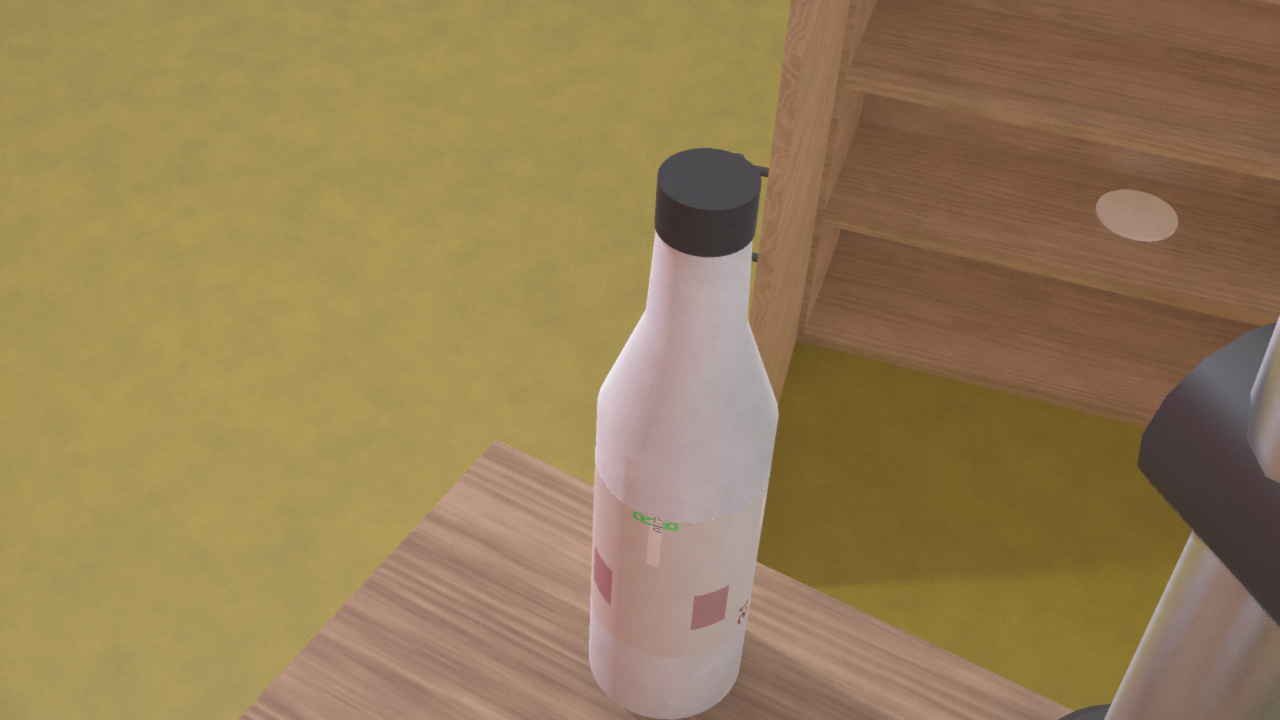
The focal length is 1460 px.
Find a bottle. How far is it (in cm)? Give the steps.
Position in the image: (683, 454)
Opposite edges: (596, 429), (774, 437)
Apparent size = sqrt((774 - 596)^2 + (437 - 429)^2) = 178 px
True size ≈ 5.8 cm
Distance from the camera = focal length * true size / apparent size = 1460 * 5.8 / 178 = 47.6 cm
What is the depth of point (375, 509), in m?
1.592
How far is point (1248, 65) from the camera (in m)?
1.607
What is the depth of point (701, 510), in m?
0.473
